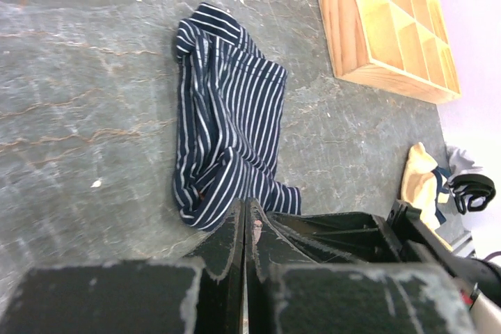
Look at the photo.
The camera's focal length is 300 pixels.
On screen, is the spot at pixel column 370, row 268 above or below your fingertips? below
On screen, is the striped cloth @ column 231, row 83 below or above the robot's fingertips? above
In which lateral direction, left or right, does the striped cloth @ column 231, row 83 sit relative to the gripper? left
